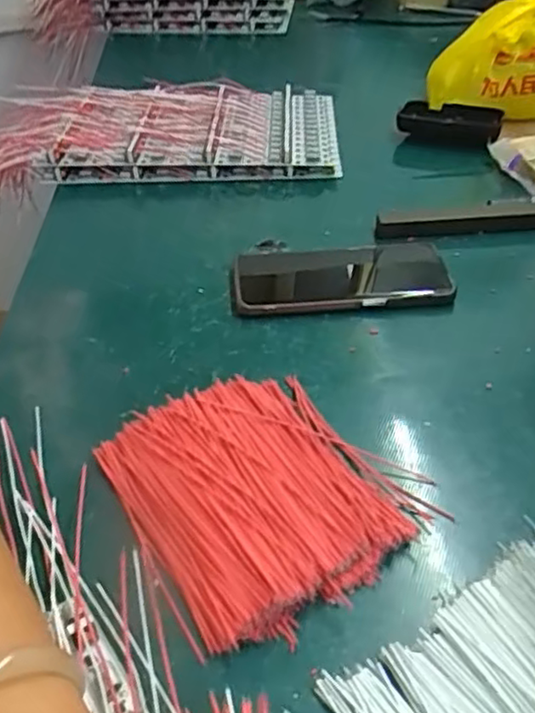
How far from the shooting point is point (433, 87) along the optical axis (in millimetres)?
771

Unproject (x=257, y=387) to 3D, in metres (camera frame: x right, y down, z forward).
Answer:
(-0.006, 0.020, 0.425)

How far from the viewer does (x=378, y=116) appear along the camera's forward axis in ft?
3.811

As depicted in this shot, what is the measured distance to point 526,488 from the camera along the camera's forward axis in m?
0.364

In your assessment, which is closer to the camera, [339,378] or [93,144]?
[339,378]

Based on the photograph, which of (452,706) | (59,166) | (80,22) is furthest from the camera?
(80,22)

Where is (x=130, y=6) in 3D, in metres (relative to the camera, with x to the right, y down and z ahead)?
(-0.207, -0.530, 1.071)

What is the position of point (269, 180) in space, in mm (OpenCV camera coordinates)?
(2, -173, 676)

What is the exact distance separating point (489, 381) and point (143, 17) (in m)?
0.908

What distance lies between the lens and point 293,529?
324mm

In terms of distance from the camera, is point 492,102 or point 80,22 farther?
point 80,22

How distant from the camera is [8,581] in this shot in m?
0.256

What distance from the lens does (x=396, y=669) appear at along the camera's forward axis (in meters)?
0.279

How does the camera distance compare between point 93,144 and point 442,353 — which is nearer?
point 442,353

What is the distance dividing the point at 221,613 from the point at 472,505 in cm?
15.0

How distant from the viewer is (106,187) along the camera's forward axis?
2.257 feet

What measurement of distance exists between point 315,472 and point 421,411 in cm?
9.5

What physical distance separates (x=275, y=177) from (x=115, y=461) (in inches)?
15.56

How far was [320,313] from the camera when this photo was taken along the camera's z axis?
0.498 metres

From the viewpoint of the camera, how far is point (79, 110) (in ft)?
2.426

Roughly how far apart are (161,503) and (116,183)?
42.9cm

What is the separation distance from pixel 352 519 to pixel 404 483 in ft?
0.158

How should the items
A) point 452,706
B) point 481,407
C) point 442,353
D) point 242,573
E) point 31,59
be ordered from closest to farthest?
point 452,706
point 242,573
point 481,407
point 442,353
point 31,59
